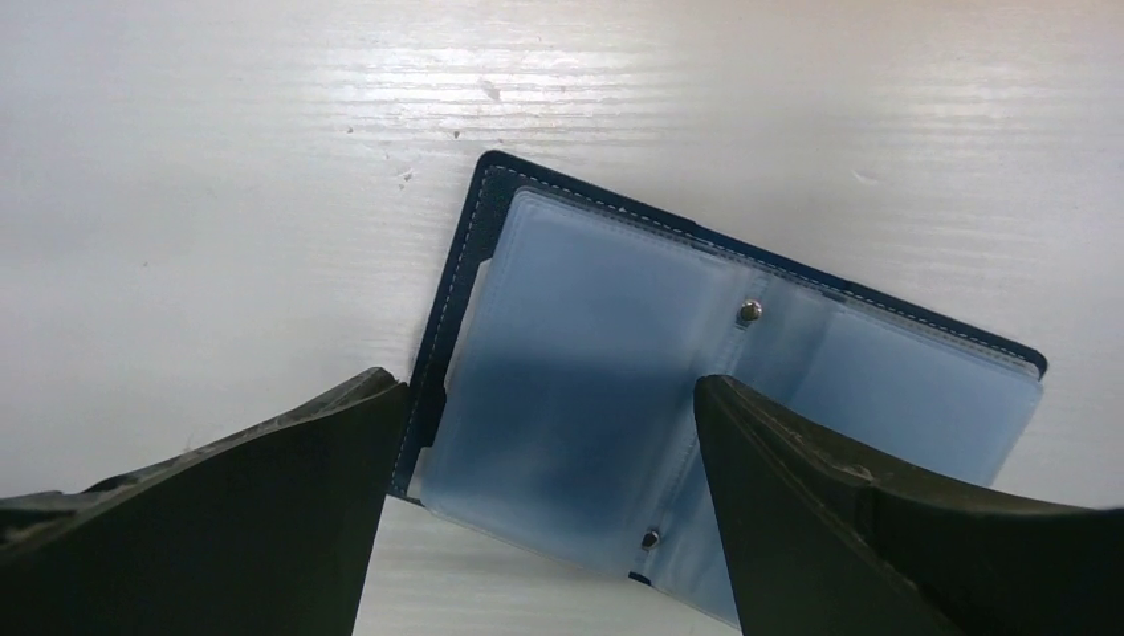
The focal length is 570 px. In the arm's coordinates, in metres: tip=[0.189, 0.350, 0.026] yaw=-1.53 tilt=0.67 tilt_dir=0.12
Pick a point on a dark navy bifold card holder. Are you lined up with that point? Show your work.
Dark navy bifold card holder: at (602, 304)
Spot straight below the gripper: (549, 379)
Gap right in the picture ≈ 0.014 m
Gap up in the picture ≈ 0.020 m
Picture right, in the arm's axes = (cos(yaw), sin(yaw)) = (cos(-1.53), sin(-1.53)) = (0.041, -0.999)
Picture up, in the arm's axes = (-sin(yaw), cos(yaw)) = (0.999, 0.041)
Move = gap right × picture right + gap up × picture up = 0.014 × (0.041, -0.999) + 0.020 × (0.999, 0.041) = (0.021, -0.013) m
Goal = tip + move = (0.189, 0.350) + (0.021, -0.013) = (0.210, 0.337) m
Length of the move = √(0.021² + (-0.013)²) = 0.025 m
Lined up (within 0.02 m)? 0.025 ≥ 0.02, so no
